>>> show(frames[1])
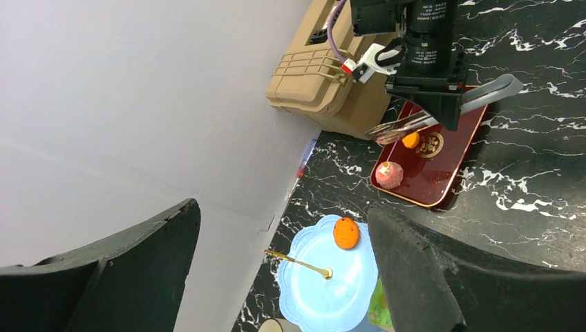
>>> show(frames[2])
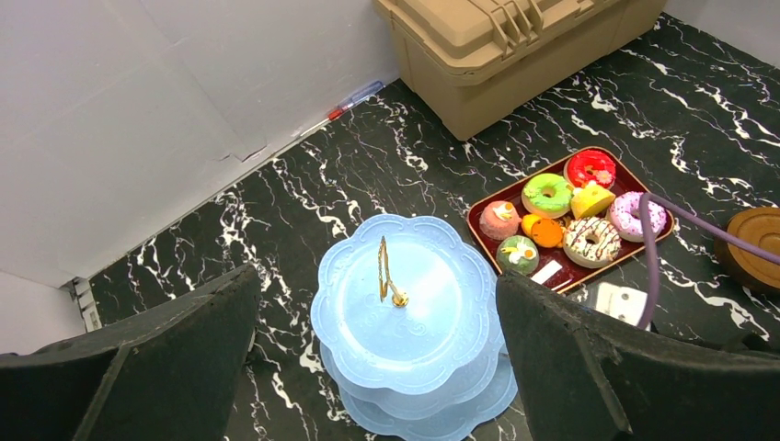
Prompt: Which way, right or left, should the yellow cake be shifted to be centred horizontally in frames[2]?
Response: Left

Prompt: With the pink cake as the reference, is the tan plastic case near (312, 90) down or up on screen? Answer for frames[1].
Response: Up

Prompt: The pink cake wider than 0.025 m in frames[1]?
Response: Yes

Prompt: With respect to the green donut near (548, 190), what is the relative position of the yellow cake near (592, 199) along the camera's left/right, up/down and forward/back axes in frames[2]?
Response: 0.038 m to the right / 0.016 m down / 0.048 m back

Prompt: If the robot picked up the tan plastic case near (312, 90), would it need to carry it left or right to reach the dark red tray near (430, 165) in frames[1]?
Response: Right

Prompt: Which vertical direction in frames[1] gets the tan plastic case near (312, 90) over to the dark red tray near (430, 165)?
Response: Down

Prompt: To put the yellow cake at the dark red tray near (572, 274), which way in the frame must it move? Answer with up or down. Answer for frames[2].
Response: Down

